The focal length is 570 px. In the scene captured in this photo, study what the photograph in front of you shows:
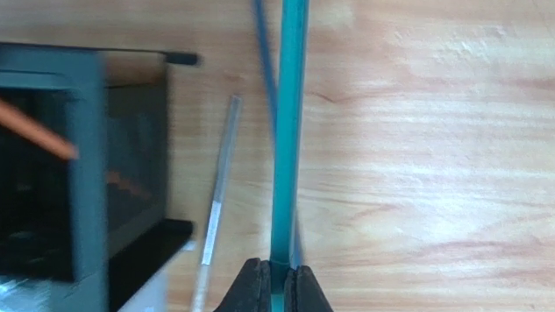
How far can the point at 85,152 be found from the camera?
21.1 cm

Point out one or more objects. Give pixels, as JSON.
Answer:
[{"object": "thin chopstick", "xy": [295, 91]}]

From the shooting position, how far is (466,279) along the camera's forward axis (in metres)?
0.33

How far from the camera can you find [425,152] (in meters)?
0.32

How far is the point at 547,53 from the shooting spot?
0.30 m

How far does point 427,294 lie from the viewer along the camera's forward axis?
0.33m

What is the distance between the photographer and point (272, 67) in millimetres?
328

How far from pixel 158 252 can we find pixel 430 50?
0.18 m

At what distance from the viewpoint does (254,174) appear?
0.34m

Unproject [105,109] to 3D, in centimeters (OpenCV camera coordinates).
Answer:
(-6.4, -1.7, 21.3)

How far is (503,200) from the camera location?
319 millimetres

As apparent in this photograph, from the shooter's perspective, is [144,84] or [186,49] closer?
[144,84]

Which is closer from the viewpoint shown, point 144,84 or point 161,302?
point 144,84

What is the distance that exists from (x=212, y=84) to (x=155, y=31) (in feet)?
0.15

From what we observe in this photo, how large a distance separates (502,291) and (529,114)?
0.10 m

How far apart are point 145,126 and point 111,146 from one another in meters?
0.06

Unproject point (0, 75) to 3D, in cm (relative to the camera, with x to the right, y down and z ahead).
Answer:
(-10.2, -2.9, 21.2)

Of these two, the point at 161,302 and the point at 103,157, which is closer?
the point at 103,157
